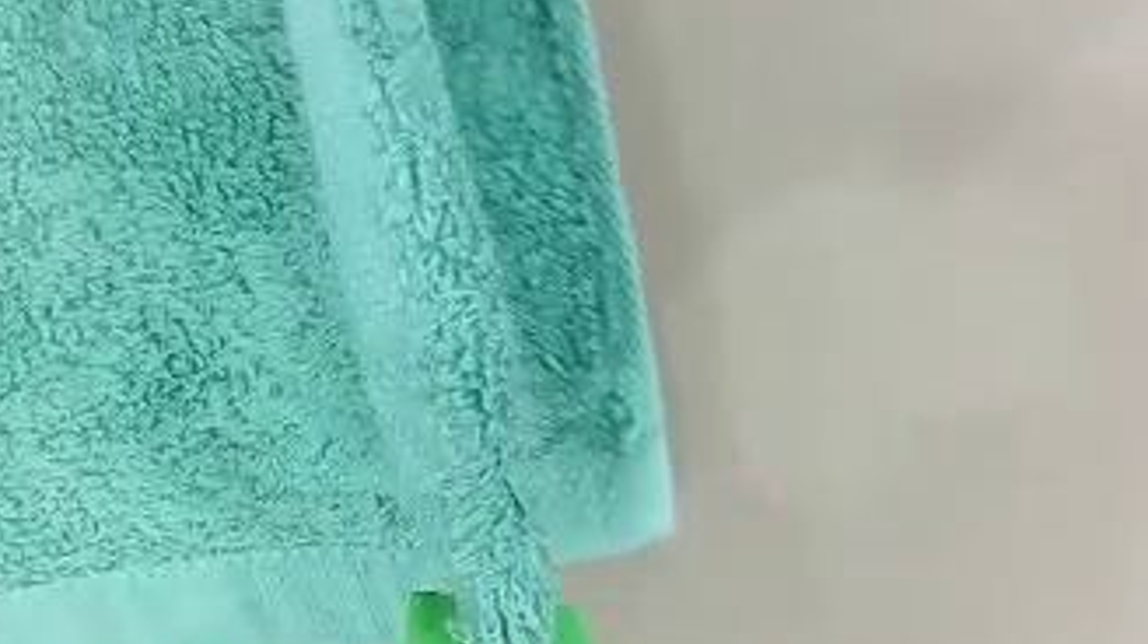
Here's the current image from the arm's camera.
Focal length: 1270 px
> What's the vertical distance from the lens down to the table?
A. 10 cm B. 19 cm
B.
